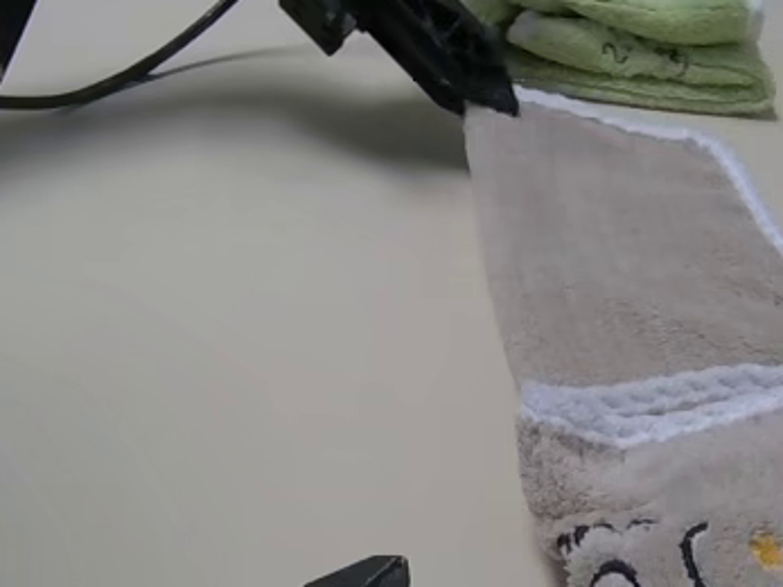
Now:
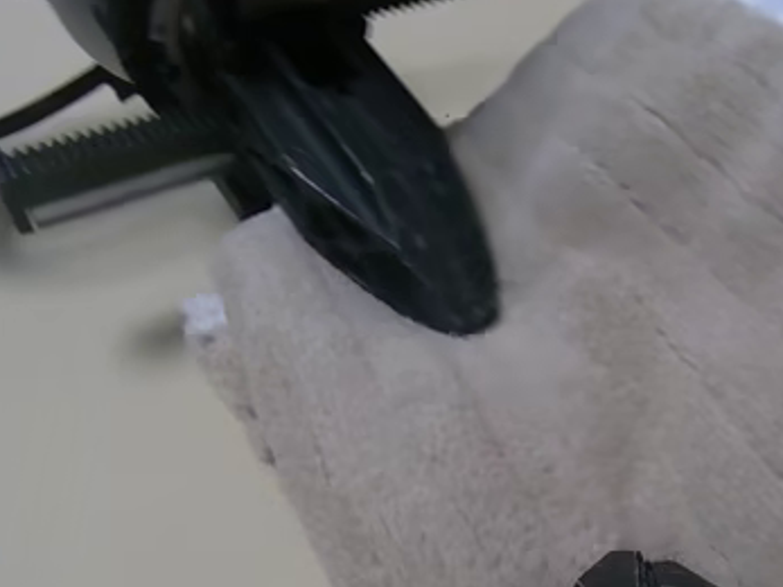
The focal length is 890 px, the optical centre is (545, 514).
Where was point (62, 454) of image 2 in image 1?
[276, 363]
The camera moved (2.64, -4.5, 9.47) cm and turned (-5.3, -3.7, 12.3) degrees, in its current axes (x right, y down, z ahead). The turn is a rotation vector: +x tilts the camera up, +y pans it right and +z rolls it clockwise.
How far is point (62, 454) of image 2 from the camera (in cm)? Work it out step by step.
In image 1: (276, 363)
Lens distortion: small
Without the rotation = (276, 363) rotated by (5.3, 3.7, -12.3) degrees = (299, 336)
Parallax in x = 299 - 62 = 237 px
Pixels from centre = 299 - 545 = -246 px
Depth = (focal length * move right - pixels from centre * move ahead) / parallax = (890 * 2.64 - (-246) * 9.47) / 237 = (2349.6 - (-2329.62)) / 237 = 4679.22 / 237 = 19.7 cm
